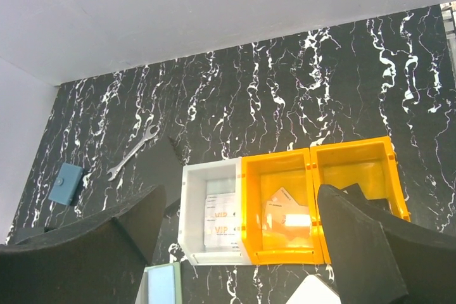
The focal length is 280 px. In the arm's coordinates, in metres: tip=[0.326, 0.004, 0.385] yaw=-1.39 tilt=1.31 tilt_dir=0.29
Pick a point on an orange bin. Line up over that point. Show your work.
Orange bin: at (246, 208)
Spot straight below the gripper: (313, 241)
Offset right in the picture ~ -0.102 m
Offset up in the picture ~ 0.056 m
Picture right, in the arm's axes = (cos(yaw), sin(yaw)) = (cos(-1.39), sin(-1.39)) = (0.180, -0.984)
Picture up, in the arm's axes = (-sin(yaw), cos(yaw)) = (0.984, 0.180)
Move = offset right * picture right + offset up * picture up = -0.102 * (0.180, -0.984) + 0.056 * (0.984, 0.180) = (0.037, 0.110) m
Goal = tip + move = (0.326, 0.004) + (0.037, 0.110) = (0.363, 0.114) m
Length of the move = sqrt(0.037**2 + 0.110**2) = 0.116 m
Lined up already (within 0.02 m)? 0.116 >= 0.02, so no
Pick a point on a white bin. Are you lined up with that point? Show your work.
White bin: at (190, 212)
Spot straight below the gripper: (313, 241)
Offset right in the picture ~ -0.220 m
Offset up in the picture ~ 0.064 m
Picture right, in the arm's axes = (cos(yaw), sin(yaw)) = (cos(-1.39), sin(-1.39)) = (0.180, -0.984)
Picture up, in the arm's axes = (-sin(yaw), cos(yaw)) = (0.984, 0.180)
Move = offset right * picture right + offset up * picture up = -0.220 * (0.180, -0.984) + 0.064 * (0.984, 0.180) = (0.023, 0.228) m
Goal = tip + move = (0.326, 0.004) + (0.023, 0.228) = (0.349, 0.232) m
Length of the move = sqrt(0.023**2 + 0.228**2) = 0.229 m
Lined up (within 0.02 m)? 0.229 >= 0.02, so no
